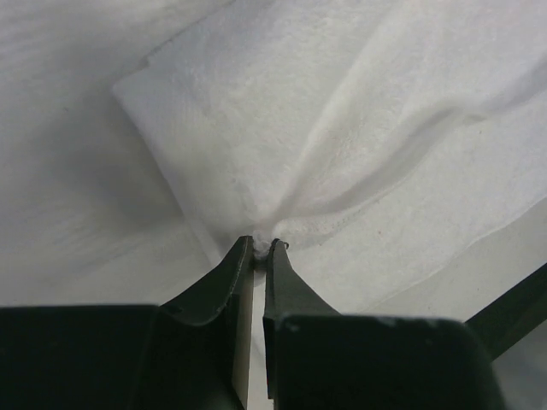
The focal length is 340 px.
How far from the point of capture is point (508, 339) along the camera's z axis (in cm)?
45.0

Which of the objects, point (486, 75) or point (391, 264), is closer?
point (486, 75)

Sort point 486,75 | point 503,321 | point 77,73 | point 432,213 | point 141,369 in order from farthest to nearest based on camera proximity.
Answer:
point 503,321
point 432,213
point 486,75
point 77,73
point 141,369

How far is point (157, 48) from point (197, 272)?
0.115m

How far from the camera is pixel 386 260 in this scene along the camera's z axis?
25.8 cm

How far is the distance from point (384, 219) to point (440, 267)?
4.14 inches

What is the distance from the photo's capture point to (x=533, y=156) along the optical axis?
0.908 ft

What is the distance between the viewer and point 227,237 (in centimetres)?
18.3

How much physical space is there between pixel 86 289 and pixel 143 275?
2.7 cm

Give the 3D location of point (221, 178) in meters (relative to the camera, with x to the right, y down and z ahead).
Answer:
(-0.025, -0.015, 0.168)

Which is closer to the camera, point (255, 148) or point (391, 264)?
point (255, 148)

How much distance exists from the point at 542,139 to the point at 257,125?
254mm

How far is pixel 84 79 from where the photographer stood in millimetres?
129

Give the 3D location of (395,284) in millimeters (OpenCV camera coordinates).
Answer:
(103, 63, 278)

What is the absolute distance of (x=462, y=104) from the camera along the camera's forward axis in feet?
0.696

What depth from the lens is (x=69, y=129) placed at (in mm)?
134

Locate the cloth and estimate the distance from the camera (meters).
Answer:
[282,111], 0.165 meters

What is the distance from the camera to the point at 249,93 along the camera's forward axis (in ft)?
0.508
